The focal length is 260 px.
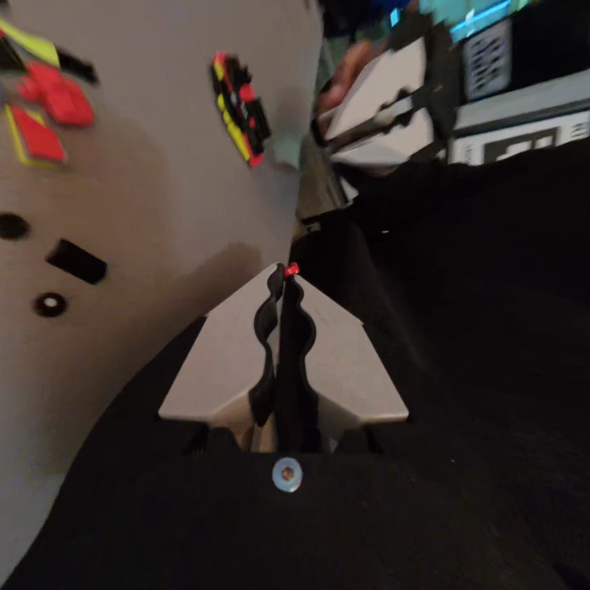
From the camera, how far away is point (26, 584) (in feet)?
0.130

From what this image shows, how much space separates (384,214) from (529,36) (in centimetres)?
18.6

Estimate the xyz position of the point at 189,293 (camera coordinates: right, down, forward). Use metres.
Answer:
(-0.056, -0.001, 0.137)

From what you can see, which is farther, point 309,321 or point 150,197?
point 150,197

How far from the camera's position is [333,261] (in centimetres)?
24.3

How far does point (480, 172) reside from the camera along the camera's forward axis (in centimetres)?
30.1

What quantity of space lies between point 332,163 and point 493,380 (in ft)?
0.584

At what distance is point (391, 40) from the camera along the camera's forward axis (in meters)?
0.155

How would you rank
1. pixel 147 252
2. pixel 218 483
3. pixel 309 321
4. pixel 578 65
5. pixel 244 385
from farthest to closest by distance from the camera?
pixel 578 65, pixel 147 252, pixel 309 321, pixel 244 385, pixel 218 483

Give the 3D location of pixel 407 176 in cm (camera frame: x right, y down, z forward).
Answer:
(13.8, -14.6, 32.3)

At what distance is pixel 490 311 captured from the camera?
0.654 feet

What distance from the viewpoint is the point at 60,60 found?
9.2 cm

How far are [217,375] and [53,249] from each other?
0.072 metres

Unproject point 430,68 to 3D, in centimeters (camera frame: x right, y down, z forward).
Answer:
(9.4, -15.7, 18.3)

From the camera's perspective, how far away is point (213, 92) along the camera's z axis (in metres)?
0.173

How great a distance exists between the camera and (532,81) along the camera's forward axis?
181 mm

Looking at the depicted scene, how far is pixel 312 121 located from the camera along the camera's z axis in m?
0.246

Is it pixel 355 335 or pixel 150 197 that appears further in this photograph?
pixel 150 197

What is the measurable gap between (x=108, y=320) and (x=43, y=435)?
40mm

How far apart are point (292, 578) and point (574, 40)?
0.281m

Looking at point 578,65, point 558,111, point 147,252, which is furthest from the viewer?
point 558,111

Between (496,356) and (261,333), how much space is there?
7.06 inches

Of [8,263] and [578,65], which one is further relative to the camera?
[578,65]
